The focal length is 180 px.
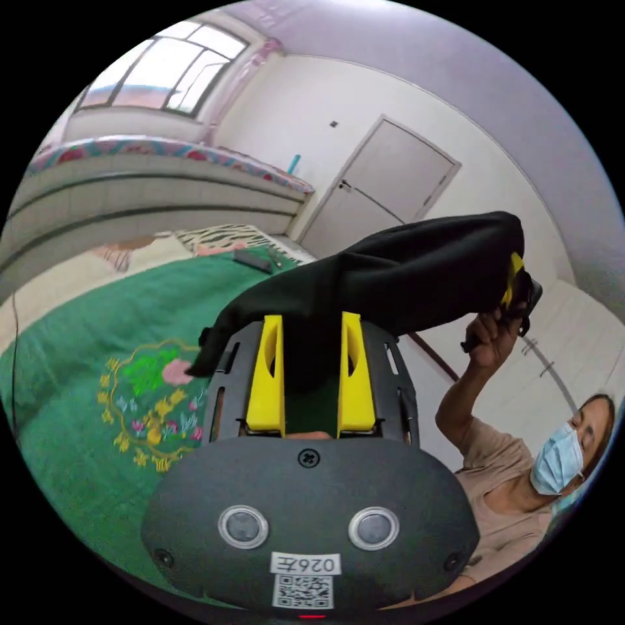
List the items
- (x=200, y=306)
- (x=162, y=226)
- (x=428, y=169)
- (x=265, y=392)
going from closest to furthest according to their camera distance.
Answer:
1. (x=265, y=392)
2. (x=200, y=306)
3. (x=162, y=226)
4. (x=428, y=169)

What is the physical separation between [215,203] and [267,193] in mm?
596

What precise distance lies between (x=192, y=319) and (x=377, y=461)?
0.47 m

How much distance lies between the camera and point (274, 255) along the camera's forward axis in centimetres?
82.7

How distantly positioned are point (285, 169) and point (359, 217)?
1193 mm

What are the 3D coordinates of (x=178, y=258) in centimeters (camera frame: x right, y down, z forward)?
(-45.8, -19.9, 49.3)

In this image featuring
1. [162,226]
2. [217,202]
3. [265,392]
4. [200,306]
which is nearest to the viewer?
[265,392]

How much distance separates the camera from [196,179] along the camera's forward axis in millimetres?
818

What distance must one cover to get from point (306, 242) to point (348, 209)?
716mm

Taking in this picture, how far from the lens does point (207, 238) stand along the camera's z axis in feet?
2.17

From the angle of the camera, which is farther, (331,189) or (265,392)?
(331,189)

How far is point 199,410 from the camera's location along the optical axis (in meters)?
0.27

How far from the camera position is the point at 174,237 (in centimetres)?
55.3

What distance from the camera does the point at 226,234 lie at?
769mm

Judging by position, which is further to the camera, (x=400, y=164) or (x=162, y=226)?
(x=400, y=164)

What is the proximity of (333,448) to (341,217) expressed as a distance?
242.7 cm

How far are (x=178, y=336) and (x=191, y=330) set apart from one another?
0.120 ft

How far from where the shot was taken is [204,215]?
1114 mm

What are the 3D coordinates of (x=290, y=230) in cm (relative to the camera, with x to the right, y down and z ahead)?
(-33.3, -120.7, 236.9)

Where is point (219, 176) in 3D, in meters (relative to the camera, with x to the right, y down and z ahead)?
(-0.666, -0.985, 0.942)

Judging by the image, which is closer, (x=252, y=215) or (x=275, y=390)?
(x=275, y=390)

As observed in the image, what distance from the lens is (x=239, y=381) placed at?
0.07m

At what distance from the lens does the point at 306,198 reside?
82.49 inches
